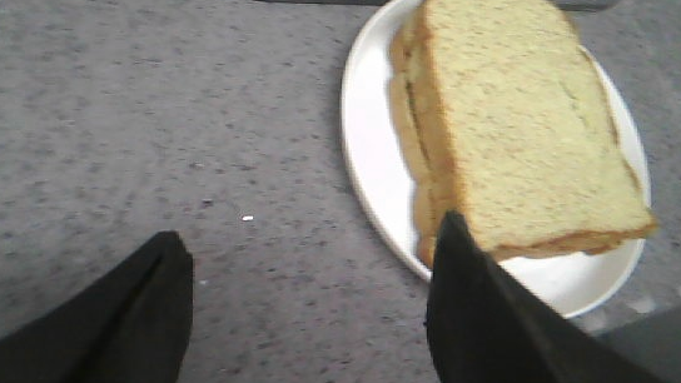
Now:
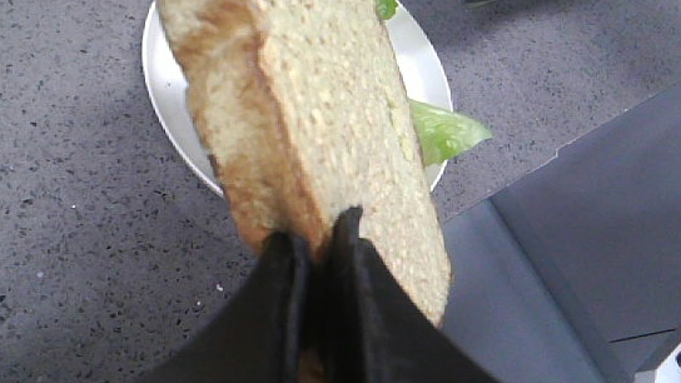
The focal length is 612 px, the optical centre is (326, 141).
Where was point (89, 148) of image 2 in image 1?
[275, 161]
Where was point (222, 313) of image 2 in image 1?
on the gripper
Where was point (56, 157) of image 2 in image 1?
[245, 163]
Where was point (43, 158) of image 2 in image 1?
[232, 161]
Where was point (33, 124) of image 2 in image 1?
[230, 126]
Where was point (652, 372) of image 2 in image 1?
out of view
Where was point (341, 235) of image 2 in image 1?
moved
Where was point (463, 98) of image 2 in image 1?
[658, 198]
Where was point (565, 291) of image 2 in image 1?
out of view
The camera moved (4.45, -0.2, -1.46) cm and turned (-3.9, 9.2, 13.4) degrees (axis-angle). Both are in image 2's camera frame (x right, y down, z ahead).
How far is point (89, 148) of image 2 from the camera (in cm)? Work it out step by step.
Match in image 1: (275, 161)
Lens distortion: small
With the camera's turn undone = (275, 161) rotated by (3.9, -9.2, -13.4) degrees = (176, 143)
Parallax in x = 176 - 89 = 87 px
Pixels from centre = 176 - 326 = -150 px
Depth = (focal length * move right - pixels from centre * move ahead) / parallax = (612 * 4.45 - (-150) * (-1.46)) / 87 = (2723.4 - 219) / 87 = 2504.4 / 87 = 28.8 cm
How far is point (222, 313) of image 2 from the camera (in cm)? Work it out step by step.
Match in image 1: it moves with the camera, so can't triangulate
Depth: about 9.0 cm
